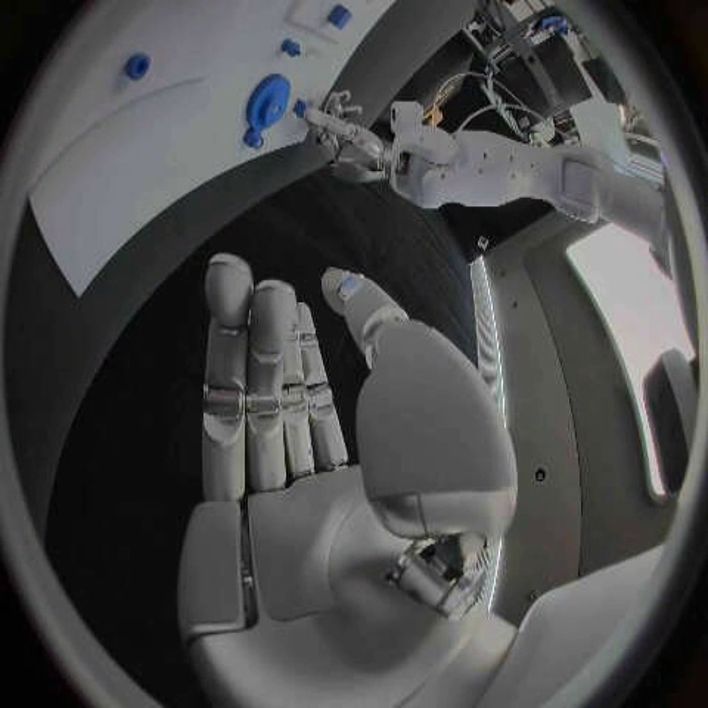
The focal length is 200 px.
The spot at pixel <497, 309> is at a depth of 197.4 cm.
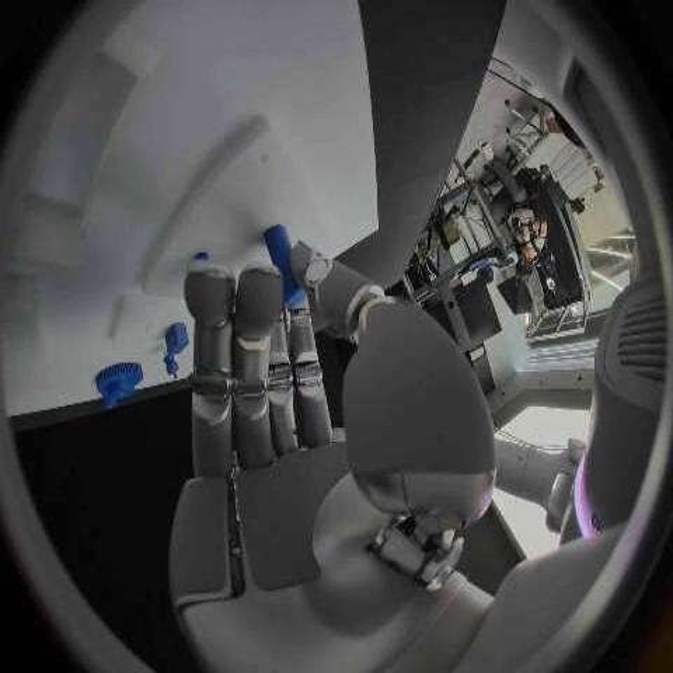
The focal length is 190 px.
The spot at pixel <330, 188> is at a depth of 11.4 cm.
